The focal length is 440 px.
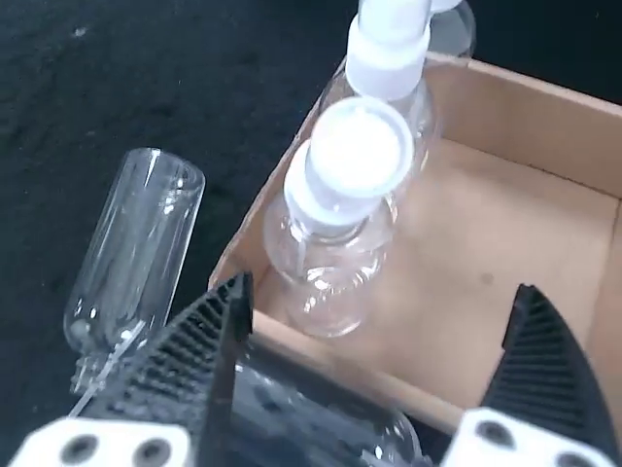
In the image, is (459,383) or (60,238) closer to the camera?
(459,383)

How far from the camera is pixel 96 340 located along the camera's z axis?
19.7 cm

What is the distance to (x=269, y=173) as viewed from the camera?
10.32 inches

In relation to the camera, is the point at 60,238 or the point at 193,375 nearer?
the point at 193,375

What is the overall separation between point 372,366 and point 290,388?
0.140 ft

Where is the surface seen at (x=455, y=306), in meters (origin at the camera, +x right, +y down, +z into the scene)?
(0.074, 0.038, 0.217)

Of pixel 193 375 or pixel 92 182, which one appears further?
pixel 92 182

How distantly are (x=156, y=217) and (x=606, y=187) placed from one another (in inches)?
8.99

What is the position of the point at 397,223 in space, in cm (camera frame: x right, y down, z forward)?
(5.0, -0.3, 23.9)

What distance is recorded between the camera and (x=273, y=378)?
0.190 meters

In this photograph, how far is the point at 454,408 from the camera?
0.159 m

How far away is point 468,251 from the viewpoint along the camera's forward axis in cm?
22.9

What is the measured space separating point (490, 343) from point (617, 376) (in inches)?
1.97

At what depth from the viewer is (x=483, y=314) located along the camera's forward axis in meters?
0.214

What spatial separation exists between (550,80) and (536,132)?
76 millimetres

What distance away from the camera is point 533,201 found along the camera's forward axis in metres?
0.238

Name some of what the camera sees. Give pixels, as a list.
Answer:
- clear bottle [320, 424]

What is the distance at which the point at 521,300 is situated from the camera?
11.3cm
